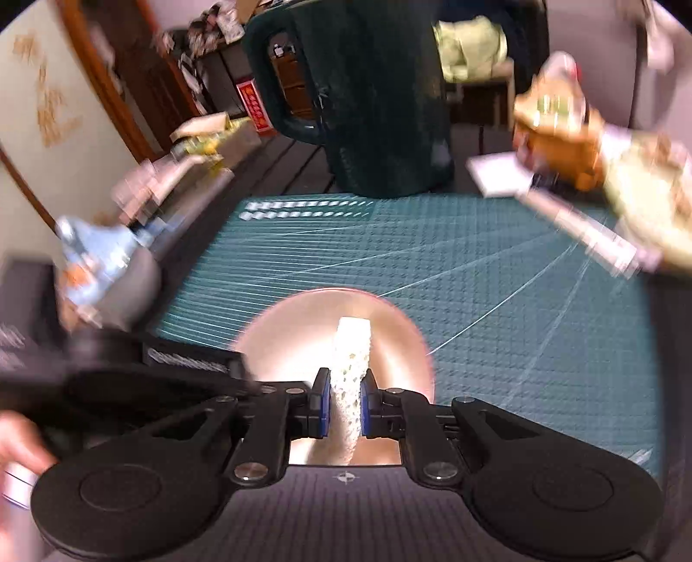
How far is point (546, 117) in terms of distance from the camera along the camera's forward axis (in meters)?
0.237

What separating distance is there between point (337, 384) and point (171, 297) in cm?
28.0

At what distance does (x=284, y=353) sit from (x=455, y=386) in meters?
0.110

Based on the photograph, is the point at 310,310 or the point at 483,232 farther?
the point at 483,232

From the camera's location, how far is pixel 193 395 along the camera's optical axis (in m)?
0.121

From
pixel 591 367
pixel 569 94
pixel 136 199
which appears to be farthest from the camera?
pixel 136 199

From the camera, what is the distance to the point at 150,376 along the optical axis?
10.1cm

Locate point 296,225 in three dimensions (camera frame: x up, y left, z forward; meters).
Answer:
(0.083, 0.055, 0.335)

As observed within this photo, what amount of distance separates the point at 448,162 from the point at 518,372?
0.778ft

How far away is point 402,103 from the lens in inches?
9.87

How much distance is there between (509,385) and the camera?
0.604ft

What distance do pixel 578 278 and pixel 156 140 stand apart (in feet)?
9.962

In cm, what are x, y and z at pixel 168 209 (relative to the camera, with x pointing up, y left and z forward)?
(12.8, 24.8, 38.1)

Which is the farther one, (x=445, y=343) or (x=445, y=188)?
(x=445, y=188)

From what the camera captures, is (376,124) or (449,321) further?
(376,124)

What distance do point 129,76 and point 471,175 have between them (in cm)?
286.6

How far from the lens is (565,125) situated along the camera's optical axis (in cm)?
22.5

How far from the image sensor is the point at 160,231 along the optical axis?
1.226 ft

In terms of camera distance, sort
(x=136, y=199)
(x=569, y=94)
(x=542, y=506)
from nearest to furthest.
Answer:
(x=542, y=506), (x=569, y=94), (x=136, y=199)

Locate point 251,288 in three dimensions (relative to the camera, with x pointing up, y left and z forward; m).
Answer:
(0.013, 0.091, 0.294)

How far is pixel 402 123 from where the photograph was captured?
0.266m

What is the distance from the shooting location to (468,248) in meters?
0.260

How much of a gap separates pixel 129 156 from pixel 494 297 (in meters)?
1.926
